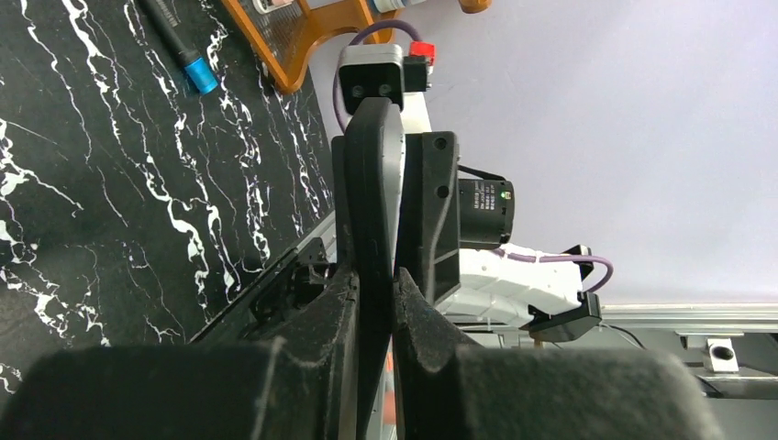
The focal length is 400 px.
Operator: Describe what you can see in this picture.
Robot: Dark gripper fingers reach into view over a black marble-patterned surface with white veins, where a dark pen-like object with a blue end lies near an orange-brown rack, while a white and black robot arm stands against a pale wall.
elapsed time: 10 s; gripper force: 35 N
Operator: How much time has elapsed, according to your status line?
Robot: 10 seconds
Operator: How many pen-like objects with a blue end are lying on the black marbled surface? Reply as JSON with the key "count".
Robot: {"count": 1}
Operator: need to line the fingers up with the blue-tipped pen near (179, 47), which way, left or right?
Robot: left
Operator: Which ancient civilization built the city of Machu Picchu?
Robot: Machu Picchu was built by the Inca civilization.
